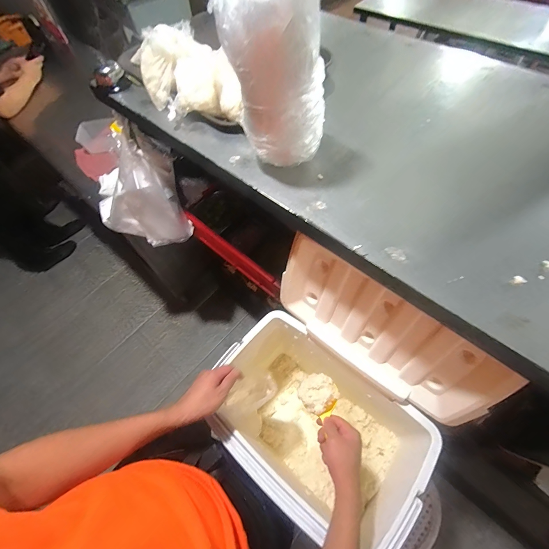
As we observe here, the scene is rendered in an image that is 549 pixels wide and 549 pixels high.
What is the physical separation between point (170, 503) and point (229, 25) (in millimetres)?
567

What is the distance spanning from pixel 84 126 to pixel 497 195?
1.36 m

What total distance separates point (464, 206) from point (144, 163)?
80.7 cm

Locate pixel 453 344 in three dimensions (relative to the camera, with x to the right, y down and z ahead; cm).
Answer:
(29.4, 11.6, 47.9)

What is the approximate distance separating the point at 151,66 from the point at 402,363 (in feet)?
2.62

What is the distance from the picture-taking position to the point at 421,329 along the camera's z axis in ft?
1.66

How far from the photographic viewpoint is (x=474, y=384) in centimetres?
49.5

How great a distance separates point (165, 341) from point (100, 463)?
1315mm

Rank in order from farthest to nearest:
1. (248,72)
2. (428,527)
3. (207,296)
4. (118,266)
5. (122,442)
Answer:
1. (118,266)
2. (207,296)
3. (428,527)
4. (122,442)
5. (248,72)

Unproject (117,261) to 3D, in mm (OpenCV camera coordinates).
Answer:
(-1083, -87, 2005)

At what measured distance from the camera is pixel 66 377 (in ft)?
5.53

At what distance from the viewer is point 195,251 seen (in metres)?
1.79

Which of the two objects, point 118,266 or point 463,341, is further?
point 118,266

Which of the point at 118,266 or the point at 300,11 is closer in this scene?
the point at 300,11

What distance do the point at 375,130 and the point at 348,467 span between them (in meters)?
0.62

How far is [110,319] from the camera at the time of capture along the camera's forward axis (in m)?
1.86

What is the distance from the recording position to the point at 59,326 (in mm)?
1923

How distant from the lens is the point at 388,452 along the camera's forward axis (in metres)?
0.75

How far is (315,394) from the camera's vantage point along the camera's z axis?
0.60 metres

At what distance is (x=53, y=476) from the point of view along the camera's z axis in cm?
39.7

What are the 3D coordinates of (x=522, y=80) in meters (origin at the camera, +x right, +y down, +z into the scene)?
(0.530, -0.414, 0.621)

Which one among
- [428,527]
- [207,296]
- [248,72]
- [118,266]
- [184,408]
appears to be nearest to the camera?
[248,72]

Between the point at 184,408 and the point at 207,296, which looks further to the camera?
the point at 207,296
